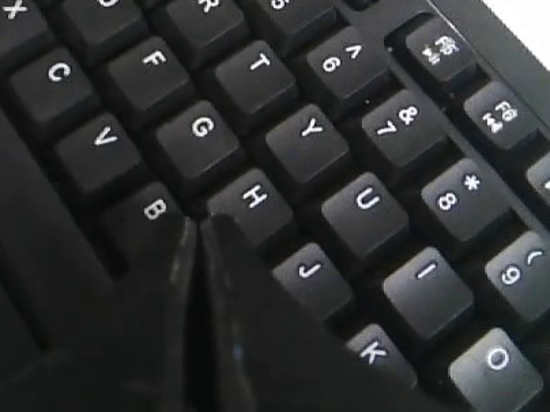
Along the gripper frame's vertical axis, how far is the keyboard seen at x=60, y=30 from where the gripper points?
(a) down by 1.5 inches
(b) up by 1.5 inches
b
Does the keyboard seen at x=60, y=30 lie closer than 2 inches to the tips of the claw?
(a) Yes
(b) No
b
